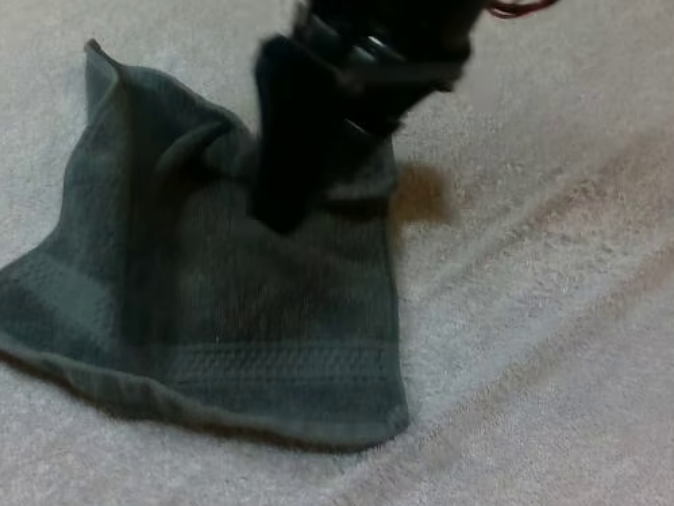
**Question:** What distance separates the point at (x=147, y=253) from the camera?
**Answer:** 45.5 cm.

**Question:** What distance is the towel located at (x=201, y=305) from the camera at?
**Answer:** 43.9 cm.

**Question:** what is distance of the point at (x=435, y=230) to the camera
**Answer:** 47.5 cm.

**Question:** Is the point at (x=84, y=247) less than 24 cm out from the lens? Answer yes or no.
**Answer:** No.

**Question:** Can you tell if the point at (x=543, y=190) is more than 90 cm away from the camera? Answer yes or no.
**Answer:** No.

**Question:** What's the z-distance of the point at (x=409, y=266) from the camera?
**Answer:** 46.3 cm.

